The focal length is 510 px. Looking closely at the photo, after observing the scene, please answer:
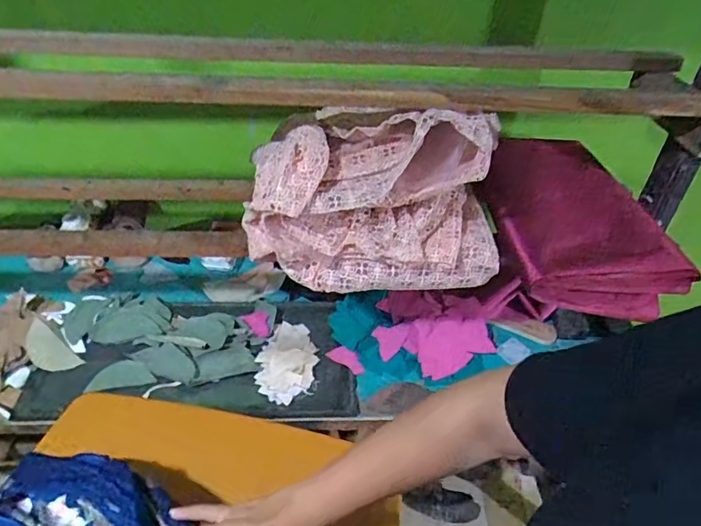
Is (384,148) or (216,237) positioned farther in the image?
(216,237)

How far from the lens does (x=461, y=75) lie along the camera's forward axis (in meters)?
0.72

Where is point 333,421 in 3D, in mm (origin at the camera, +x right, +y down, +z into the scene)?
(-28, 256, 828)

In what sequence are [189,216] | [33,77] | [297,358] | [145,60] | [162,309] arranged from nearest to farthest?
[33,77]
[145,60]
[297,358]
[162,309]
[189,216]

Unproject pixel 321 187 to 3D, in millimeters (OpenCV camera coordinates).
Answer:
(-35, -93, 630)

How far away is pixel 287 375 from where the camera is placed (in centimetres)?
83.8

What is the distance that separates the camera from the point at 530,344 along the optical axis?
941 mm

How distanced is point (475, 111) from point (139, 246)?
496 millimetres

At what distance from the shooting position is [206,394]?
2.687 ft

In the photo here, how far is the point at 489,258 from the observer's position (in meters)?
0.66

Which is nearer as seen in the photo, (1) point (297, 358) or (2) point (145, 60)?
(2) point (145, 60)

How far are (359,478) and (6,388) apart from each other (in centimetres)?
67.3

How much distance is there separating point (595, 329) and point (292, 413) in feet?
1.85

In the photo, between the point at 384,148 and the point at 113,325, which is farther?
the point at 113,325

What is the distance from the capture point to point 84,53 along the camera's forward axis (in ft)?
2.22

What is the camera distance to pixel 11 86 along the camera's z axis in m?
0.58

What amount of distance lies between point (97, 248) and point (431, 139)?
1.644ft

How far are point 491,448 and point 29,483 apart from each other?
0.47 m

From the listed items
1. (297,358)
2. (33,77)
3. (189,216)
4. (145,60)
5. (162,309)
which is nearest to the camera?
(33,77)

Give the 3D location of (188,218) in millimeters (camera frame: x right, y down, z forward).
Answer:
(-346, -94, 1089)

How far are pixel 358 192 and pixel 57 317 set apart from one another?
634 millimetres

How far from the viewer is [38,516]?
20.32 inches

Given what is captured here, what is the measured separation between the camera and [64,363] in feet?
2.80
